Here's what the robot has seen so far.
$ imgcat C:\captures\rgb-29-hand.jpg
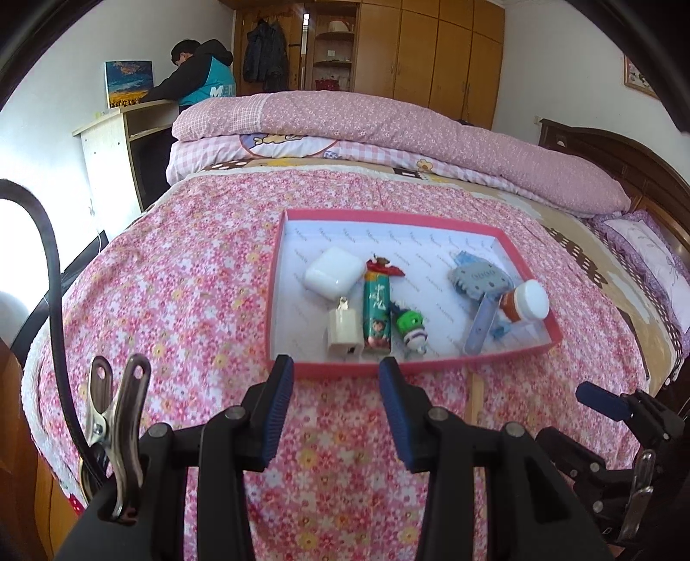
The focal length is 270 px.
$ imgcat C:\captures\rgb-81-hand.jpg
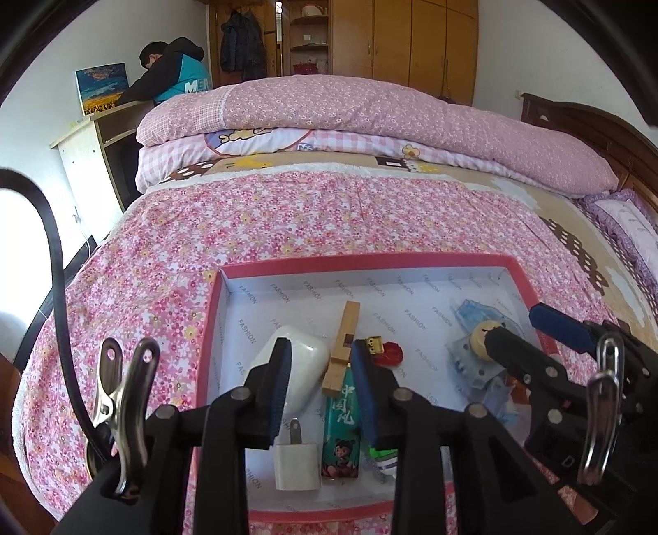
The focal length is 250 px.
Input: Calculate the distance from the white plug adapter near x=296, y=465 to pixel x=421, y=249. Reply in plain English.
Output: Close to 0.261 metres.
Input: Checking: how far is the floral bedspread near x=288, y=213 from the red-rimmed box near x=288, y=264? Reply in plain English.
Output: Straight line: 0.149 metres.
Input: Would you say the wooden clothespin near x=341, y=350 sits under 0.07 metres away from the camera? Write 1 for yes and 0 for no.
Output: 0
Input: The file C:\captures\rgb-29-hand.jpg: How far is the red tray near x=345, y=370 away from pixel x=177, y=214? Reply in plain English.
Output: Roughly 0.339 metres in a straight line.
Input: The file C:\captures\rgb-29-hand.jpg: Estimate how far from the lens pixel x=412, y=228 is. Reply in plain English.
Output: The depth is 0.294 metres.
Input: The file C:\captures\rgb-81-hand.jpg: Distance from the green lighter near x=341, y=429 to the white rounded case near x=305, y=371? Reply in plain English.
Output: Straight line: 0.043 metres.
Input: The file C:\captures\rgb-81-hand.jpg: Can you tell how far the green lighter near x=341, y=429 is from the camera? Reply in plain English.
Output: 0.134 metres.
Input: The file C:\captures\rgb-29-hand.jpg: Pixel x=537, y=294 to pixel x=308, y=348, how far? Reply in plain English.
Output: Estimated: 0.217 metres.
